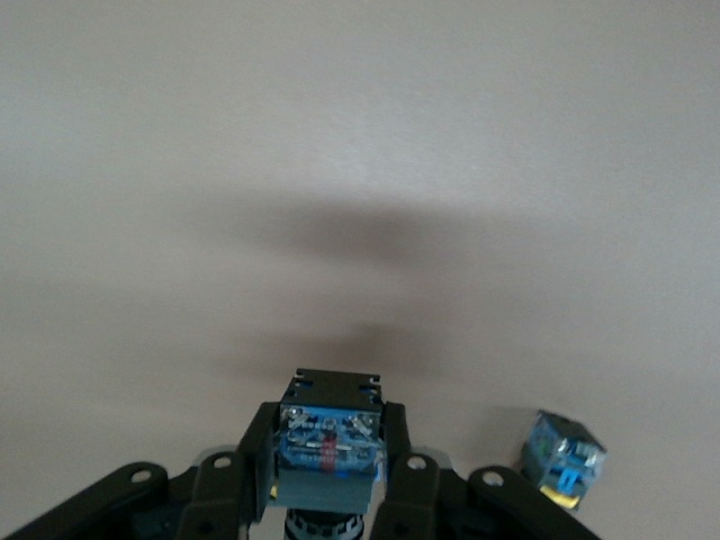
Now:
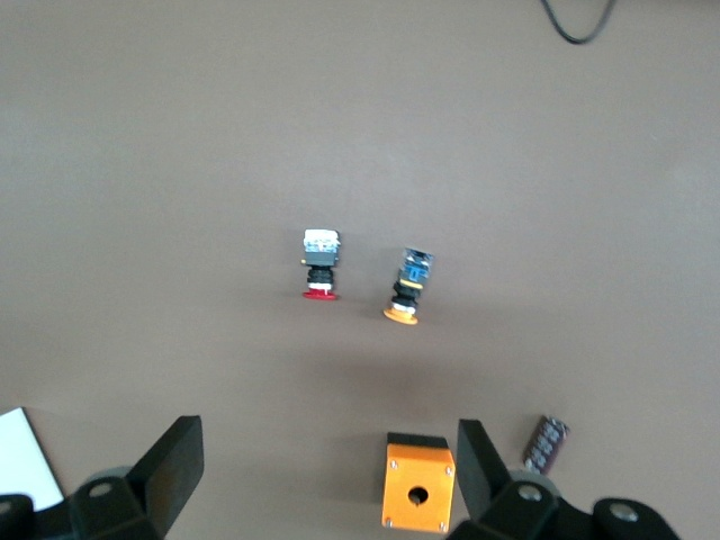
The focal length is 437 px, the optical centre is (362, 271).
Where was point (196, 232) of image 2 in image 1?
[169, 359]
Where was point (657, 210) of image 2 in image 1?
out of view
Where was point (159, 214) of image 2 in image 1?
[102, 323]
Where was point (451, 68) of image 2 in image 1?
[677, 88]
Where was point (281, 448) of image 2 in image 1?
out of view
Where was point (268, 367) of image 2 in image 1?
out of view
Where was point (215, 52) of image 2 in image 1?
[208, 26]
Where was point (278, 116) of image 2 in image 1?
[327, 161]
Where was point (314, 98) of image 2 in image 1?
[399, 131]
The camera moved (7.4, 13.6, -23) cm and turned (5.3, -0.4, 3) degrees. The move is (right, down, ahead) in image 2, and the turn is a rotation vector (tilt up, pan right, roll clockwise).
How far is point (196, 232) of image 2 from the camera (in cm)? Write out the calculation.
Match in image 1: (169, 359)
Lens distortion: small
With the camera's turn undone = (169, 359) rotated by (-5.3, 0.4, -3) degrees = (174, 412)
Shift in y = 412 - 232 = 180 px
Pixels from centre = 412 - 271 = 141 px
Depth = (focal length × move down - pixels from centre × move ahead) / shift = (437 × 13.6 - 141 × (-23)) / 180 = (5943.2 - (-3243)) / 180 = 9186.2 / 180 = 51.0 cm
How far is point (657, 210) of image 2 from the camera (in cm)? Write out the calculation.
Match in image 1: out of view, so can't triangulate
Depth ≈ 48.2 cm
